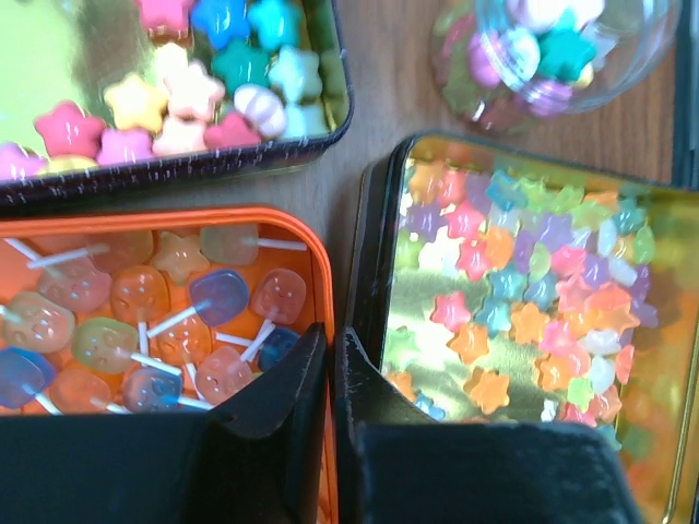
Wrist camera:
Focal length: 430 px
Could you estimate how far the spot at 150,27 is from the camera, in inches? 6.7 inches
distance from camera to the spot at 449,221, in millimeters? 211 millimeters
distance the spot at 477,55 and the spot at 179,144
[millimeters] 132 millimeters
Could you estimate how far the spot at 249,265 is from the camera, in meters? 0.174 meters
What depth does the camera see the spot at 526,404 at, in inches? 9.0 inches
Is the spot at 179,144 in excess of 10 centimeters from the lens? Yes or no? Yes
